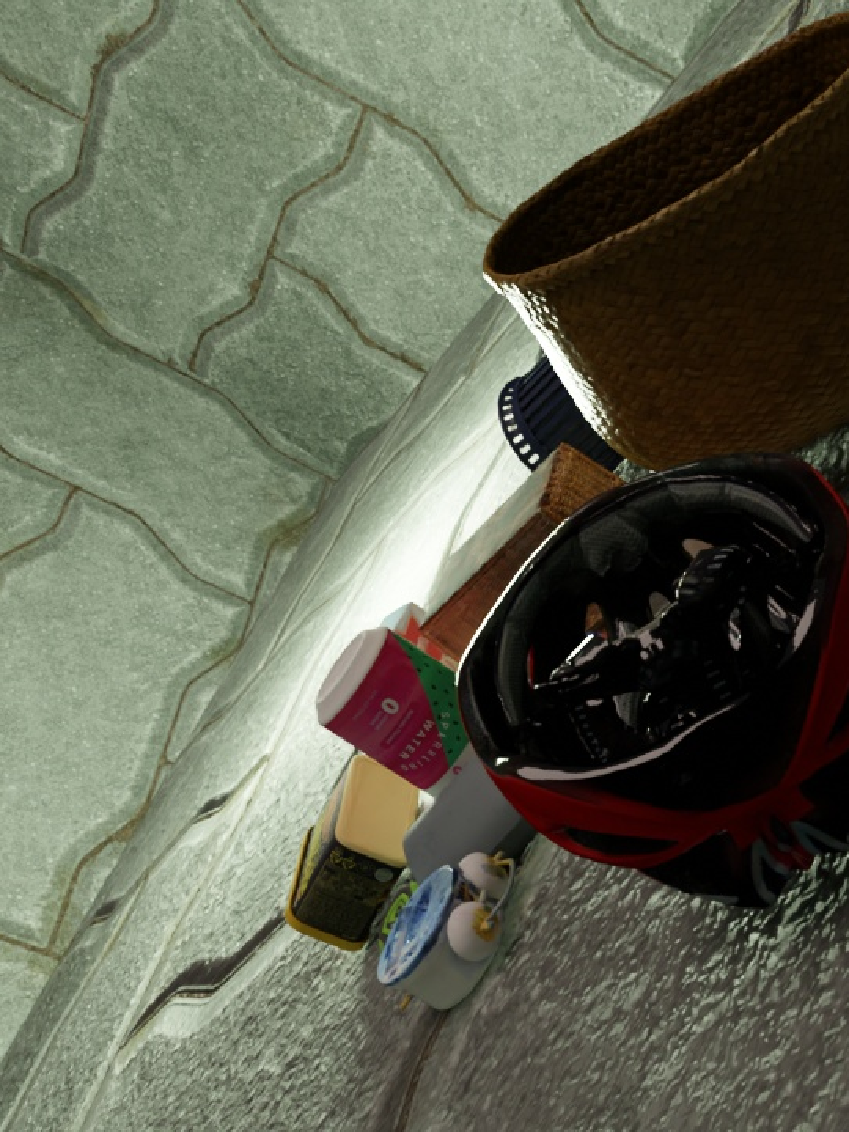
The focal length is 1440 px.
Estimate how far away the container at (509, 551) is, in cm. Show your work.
Opposite edges: (592, 459), (426, 638)
Physical size: about 20.1 cm
Apparent size = sqrt((592 - 426)^2 + (638 - 459)^2) = 244 px
Distance from the camera = focal length * physical size / apparent size = 1440 * 20.1 / 244 = 118.6 cm
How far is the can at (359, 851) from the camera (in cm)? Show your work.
Opposite edges: (392, 772), (313, 938)
Physical size: about 15.5 cm
Apparent size = sqrt((392 - 313)^2 + (938 - 772)^2) = 184 px
Distance from the camera = focal length * physical size / apparent size = 1440 * 15.5 / 184 = 121.3 cm
